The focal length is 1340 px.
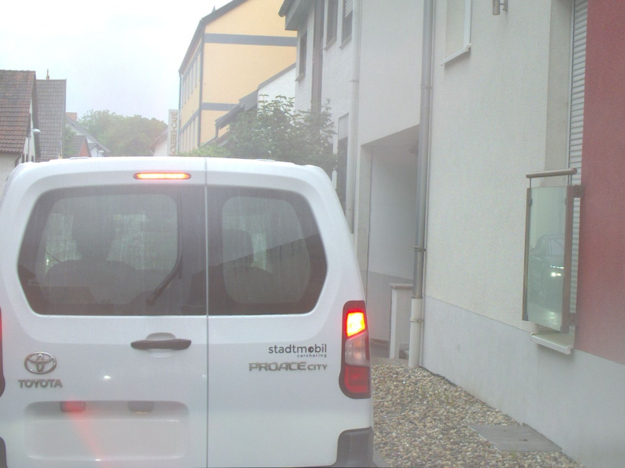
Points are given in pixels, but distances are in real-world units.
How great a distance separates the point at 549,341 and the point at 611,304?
4.77ft

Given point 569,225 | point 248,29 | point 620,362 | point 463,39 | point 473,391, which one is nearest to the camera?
point 620,362

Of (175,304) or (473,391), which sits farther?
(473,391)

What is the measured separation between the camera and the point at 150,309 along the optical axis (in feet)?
18.1

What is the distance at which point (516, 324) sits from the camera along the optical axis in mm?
10389

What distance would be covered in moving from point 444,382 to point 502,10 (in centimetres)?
362

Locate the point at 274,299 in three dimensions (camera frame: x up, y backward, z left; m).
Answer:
(-0.27, -5.56, 0.16)

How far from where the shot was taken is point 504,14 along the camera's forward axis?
10757 mm

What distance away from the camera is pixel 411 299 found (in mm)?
15708

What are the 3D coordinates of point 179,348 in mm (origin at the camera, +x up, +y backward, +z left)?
(-468, -5472, 546)

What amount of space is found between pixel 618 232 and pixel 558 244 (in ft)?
4.24

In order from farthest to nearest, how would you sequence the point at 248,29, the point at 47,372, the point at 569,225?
the point at 248,29, the point at 569,225, the point at 47,372

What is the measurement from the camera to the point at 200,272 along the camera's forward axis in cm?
557

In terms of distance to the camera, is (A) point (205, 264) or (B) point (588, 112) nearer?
(A) point (205, 264)

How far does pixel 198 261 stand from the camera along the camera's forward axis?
18.0 feet

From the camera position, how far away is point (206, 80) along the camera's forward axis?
61817mm

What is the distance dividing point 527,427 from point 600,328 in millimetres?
1849

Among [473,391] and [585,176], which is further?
[473,391]

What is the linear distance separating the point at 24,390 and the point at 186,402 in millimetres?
657

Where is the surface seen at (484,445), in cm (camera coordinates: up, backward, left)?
(-144, -920, -118)

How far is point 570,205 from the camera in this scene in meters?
8.85

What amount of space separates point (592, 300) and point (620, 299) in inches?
18.9

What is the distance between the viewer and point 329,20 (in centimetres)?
2713
